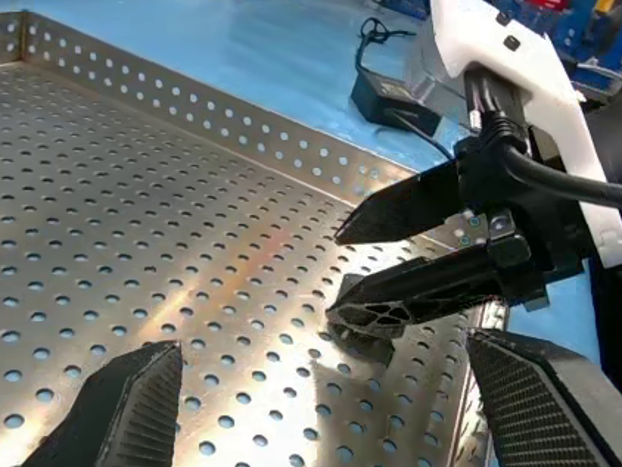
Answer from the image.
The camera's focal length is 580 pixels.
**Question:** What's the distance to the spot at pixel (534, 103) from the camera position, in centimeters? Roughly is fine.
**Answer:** 19 centimeters

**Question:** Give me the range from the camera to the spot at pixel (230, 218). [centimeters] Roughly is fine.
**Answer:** 33 centimeters

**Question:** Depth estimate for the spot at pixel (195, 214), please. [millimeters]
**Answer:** 319 millimeters

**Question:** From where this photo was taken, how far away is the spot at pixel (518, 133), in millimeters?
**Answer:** 172 millimeters

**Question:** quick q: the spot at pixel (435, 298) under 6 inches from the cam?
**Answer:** no

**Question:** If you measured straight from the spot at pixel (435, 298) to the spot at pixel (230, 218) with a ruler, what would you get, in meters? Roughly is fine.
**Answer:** 0.14 meters

